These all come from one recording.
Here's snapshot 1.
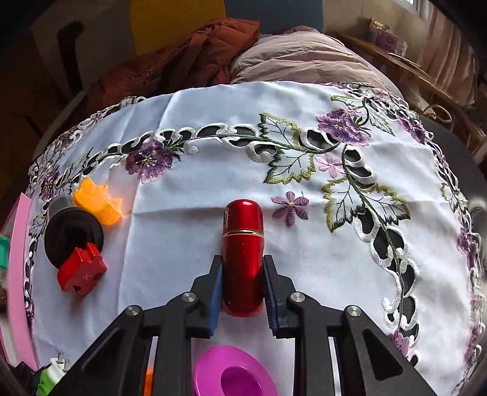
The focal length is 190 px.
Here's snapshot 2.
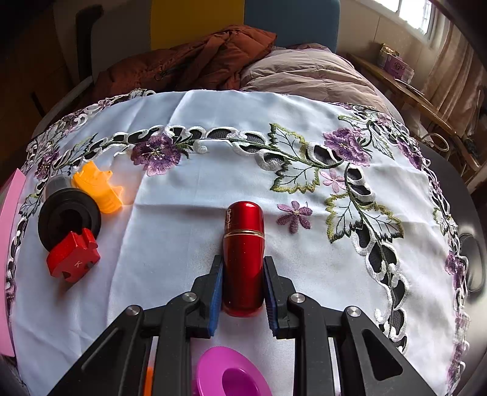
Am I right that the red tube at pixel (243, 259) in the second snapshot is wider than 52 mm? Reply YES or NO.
NO.
